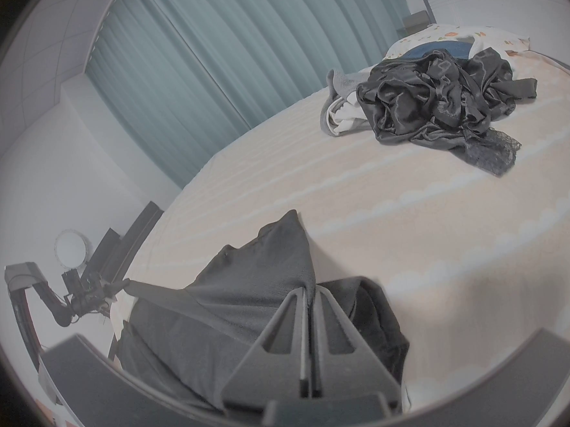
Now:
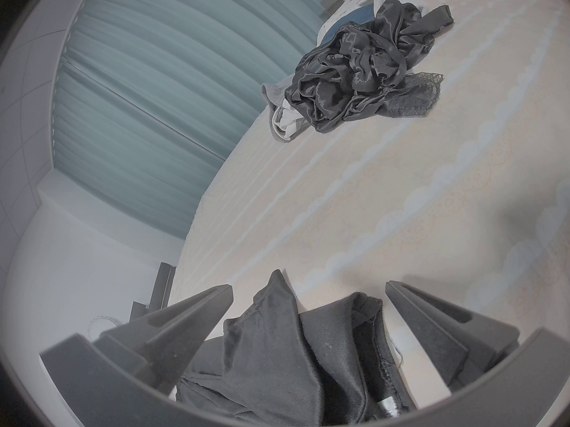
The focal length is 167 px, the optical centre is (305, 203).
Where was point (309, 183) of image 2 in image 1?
[355, 190]
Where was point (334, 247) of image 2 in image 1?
[371, 273]
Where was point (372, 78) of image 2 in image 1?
[459, 115]
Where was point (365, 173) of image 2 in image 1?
[426, 207]
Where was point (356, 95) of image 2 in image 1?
[432, 123]
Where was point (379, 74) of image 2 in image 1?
[467, 114]
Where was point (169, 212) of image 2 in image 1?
[177, 156]
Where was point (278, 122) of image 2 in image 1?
[333, 113]
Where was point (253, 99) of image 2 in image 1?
[300, 82]
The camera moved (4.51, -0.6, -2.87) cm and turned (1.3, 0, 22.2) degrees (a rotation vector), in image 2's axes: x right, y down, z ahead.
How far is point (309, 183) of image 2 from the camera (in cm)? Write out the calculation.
In image 1: (355, 190)
Lens distortion: small
Without the rotation = (355, 190) rotated by (-1.3, 0, -22.2) degrees = (347, 176)
Parallax in x = 347 - 309 = 38 px
Pixels from centre = 347 - 305 = 42 px
Depth = (focal length * move right - pixels from centre * move ahead) / parallax = (167 * 4.51 - 42 * (-2.87)) / 38 = (753.17 - (-120.54)) / 38 = 873.71 / 38 = 23.0 cm
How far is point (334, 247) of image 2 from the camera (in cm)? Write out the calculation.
In image 1: (371, 273)
Lens distortion: too large to triangulate
Depth ~ 15.3 cm
